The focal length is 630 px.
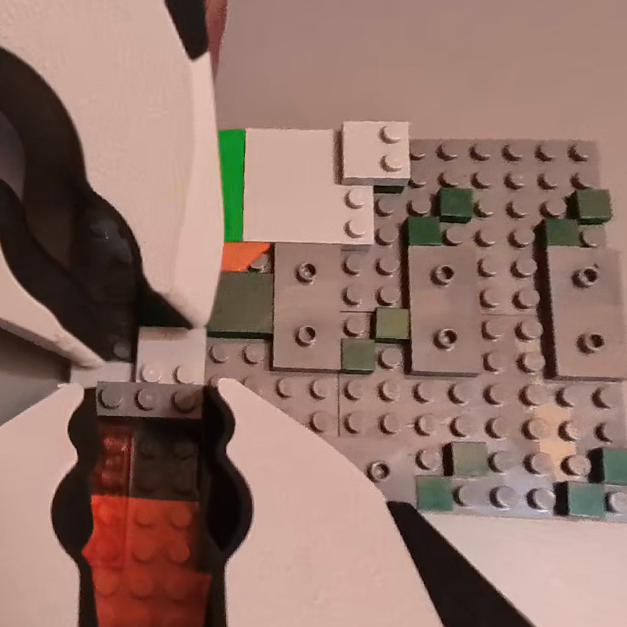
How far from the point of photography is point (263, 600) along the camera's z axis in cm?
7.3

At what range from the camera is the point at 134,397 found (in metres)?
0.139

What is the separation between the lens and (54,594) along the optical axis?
0.068 metres

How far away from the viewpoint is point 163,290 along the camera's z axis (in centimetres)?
12.3

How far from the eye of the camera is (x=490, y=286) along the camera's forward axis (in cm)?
17.3

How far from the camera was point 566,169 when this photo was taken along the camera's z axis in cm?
18.9
